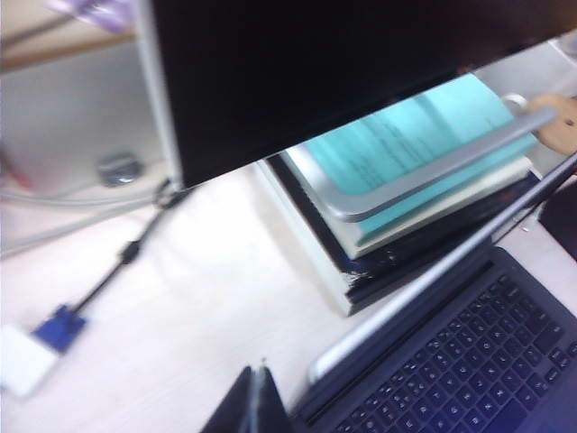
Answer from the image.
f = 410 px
[request] Please report the left/right offset of the blue plug @ 59,327 from the gripper. [cm] Format: JSON Use signs: + is right.
[reply] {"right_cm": -20}
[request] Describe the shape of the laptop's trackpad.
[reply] The trackpad is rectangular.
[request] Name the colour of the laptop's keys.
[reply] The laptop's keys are black.
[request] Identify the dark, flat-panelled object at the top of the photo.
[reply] It is a computer monitor.
